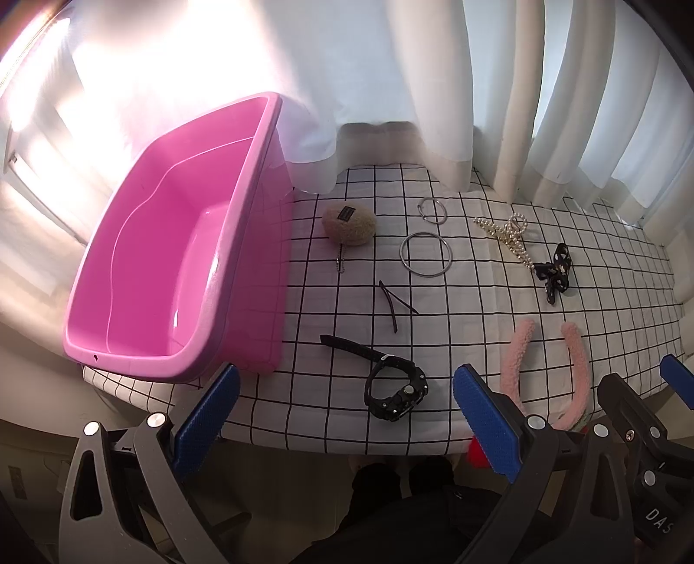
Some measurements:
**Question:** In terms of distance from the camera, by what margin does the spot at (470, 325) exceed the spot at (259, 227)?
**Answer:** 0.055 m

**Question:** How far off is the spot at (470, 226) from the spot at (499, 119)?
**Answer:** 0.177 m

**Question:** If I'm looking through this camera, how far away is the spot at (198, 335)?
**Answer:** 0.138 m

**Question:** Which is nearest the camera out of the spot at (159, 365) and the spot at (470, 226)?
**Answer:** The spot at (159, 365)

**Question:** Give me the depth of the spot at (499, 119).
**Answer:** 0.276 m

